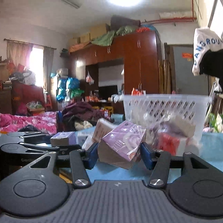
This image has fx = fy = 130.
### Checking: how far is pixel [104, 69] from my camera right now?
a) 6.03 meters
b) 3.62 meters
c) 10.03 meters
d) 16.71 meters
b)

### Checking: how far is pixel [138, 81] from my camera right now?
a) 1.20 meters
b) 2.62 meters
c) 0.25 meters
d) 0.55 meters
b)

### Checking: how far is pixel [184, 76] from my camera right now?
a) 2.38 meters
b) 10.02 meters
c) 4.88 meters
a)

### Checking: how far is pixel [184, 65] from my camera right now?
a) 2.34 meters
b) 0.31 meters
c) 1.19 meters
d) 0.61 meters
a)

